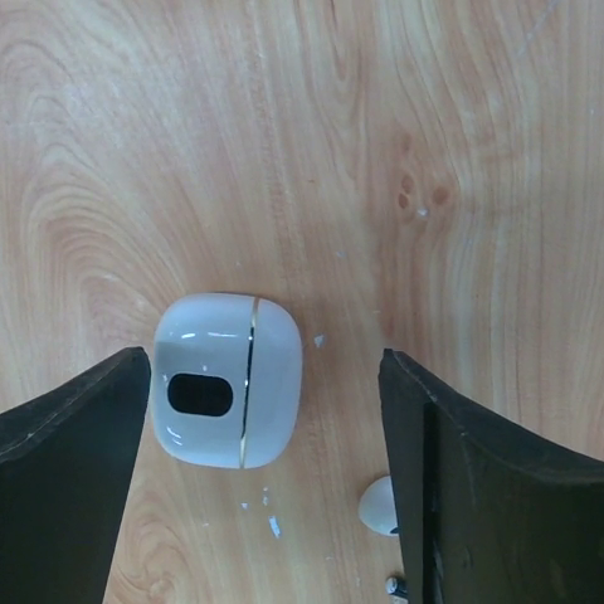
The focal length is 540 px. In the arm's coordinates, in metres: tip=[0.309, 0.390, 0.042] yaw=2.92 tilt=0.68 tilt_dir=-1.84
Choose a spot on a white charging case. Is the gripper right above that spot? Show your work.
White charging case: pixel (227, 368)
Where the gripper would land: (257, 360)
Offset right in the picture ~ -0.009 m
Offset up in the picture ~ -0.002 m
Picture right, in the arm's axes = (cos(yaw), sin(yaw)) = (cos(2.92), sin(2.92)) = (-0.976, 0.220)
Picture up, in the arm's axes = (-sin(yaw), cos(yaw)) = (-0.220, -0.976)
Move = offset right * picture right + offset up * picture up = -0.009 * (-0.976, 0.220) + (-0.002) * (-0.220, -0.976) = (0.009, 0.000) m
New position = tip + move = (0.309, 0.390) + (0.009, 0.000) = (0.318, 0.390) m
Distance to move = sqrt(0.009**2 + 0.000**2) = 0.009 m
Lined up (within 0.02 m)? 0.009 < 0.02, so yes
